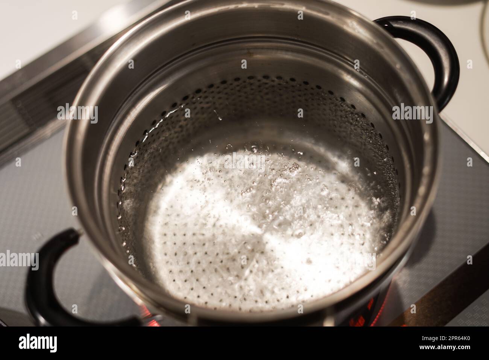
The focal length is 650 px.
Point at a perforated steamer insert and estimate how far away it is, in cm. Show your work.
Position in the image: (257, 194)
Opposite edges: (120, 209), (395, 176)
Size in the image = sqrt((395 - 120)**2 + (209 - 176)**2) = 277 px
Actual size ~ 21.2 cm
Distance from the camera = focal length * actual size / size in the image = 650 * 21.2 / 277 = 49.7 cm
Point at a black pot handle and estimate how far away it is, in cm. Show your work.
Position in the image: (46, 292)
Opposite edges: (39, 250), (73, 325)
Size in the image = sqrt((73 - 39)**2 + (325 - 250)**2) = 82 px
Actual size ~ 5.2 cm
Distance from the camera = focal length * actual size / size in the image = 650 * 5.2 / 82 = 41.2 cm
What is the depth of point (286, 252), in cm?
48.3
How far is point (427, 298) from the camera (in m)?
0.466
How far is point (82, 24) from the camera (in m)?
0.542
